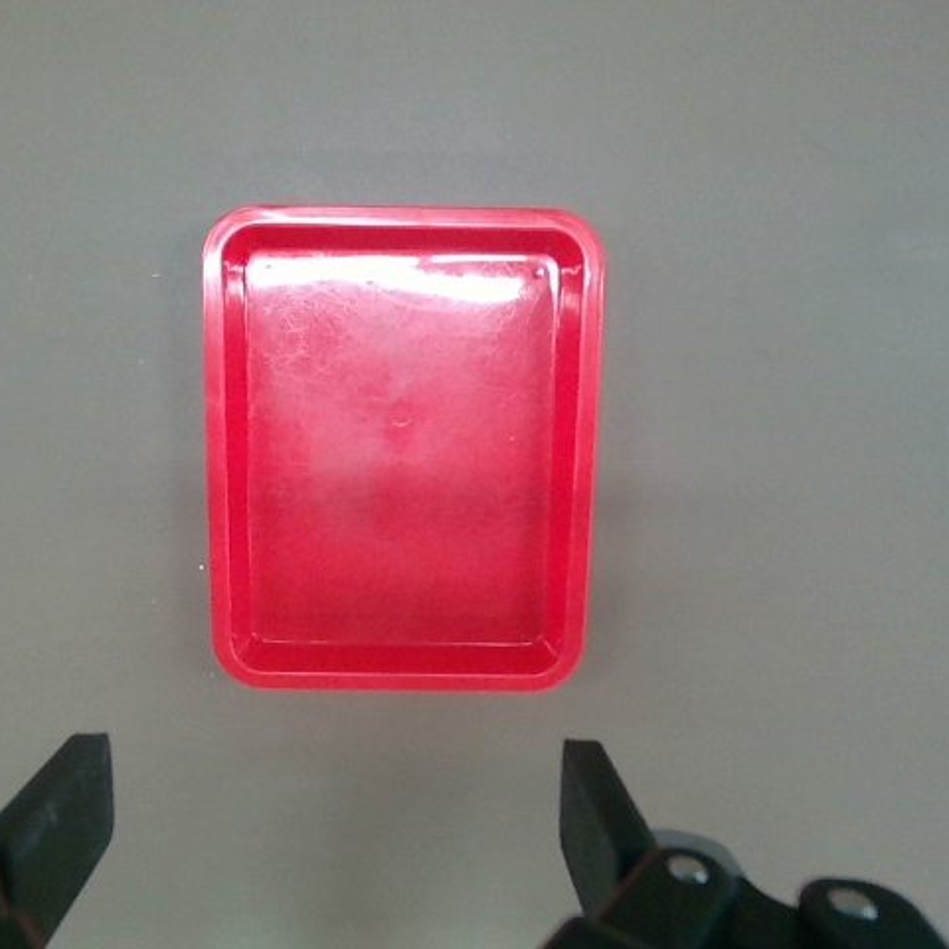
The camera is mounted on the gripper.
Relative to the gripper, where exactly is the red tray @ (404, 354): left/right, above/below, ahead/behind?

2.1 cm right, 10.2 cm up, 39.0 cm forward

